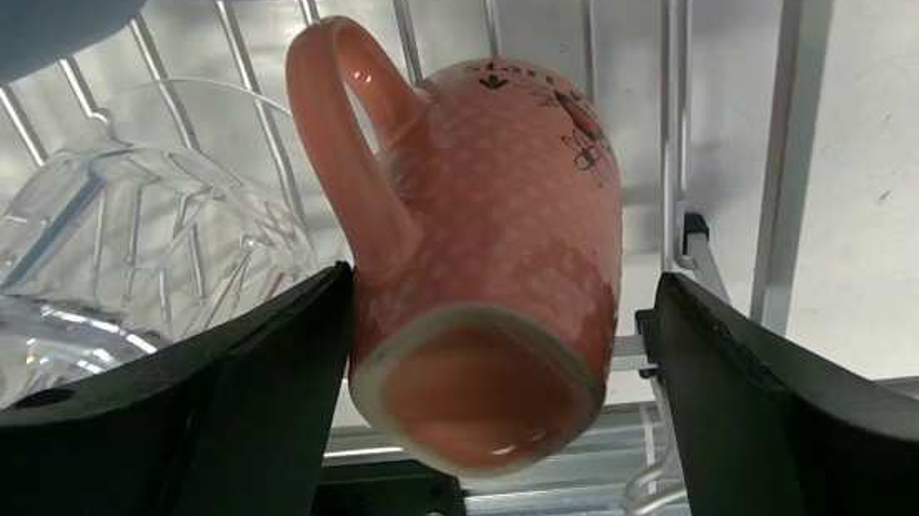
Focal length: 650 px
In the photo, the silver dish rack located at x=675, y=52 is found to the right of the gripper.
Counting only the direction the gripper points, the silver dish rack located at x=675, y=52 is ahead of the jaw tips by 0.105 metres.
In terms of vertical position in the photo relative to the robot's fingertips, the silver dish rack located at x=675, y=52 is further up.
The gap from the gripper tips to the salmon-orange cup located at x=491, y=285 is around 0.037 metres.
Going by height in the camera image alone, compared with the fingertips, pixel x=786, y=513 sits lower.
